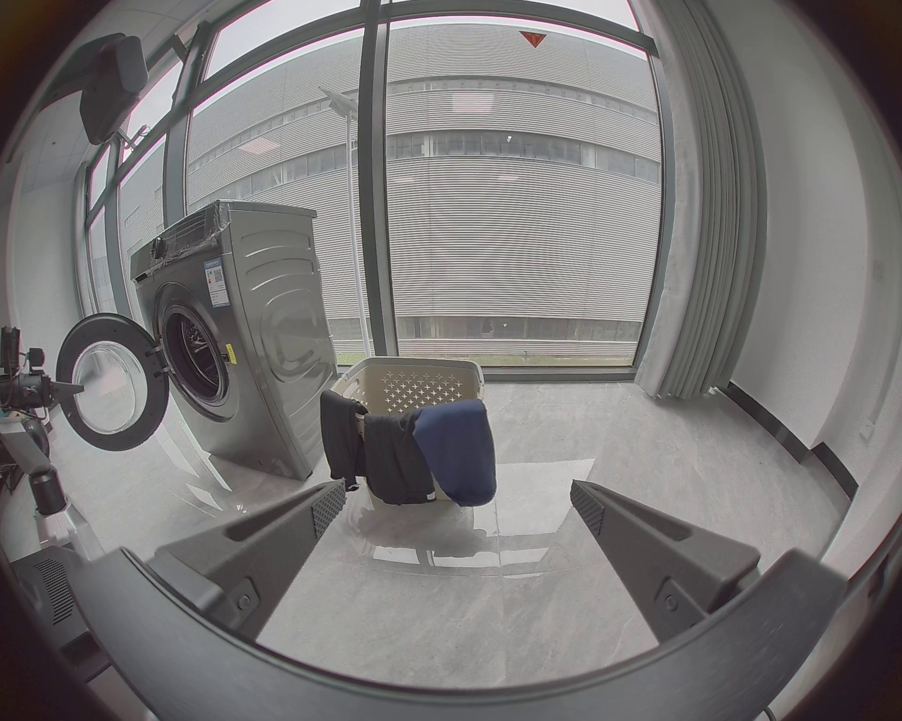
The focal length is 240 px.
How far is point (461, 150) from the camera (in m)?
0.892
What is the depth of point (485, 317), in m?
1.251
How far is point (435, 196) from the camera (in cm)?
99.6
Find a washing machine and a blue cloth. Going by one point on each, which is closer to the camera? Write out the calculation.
Washing machine: pixel (229, 289), depth ≈ 41.6 cm
Blue cloth: pixel (452, 434), depth ≈ 49.0 cm
Depths: 41.6 < 49.0
Closer to the camera: washing machine
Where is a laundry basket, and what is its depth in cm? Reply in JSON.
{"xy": [392, 387], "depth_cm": 79.3}
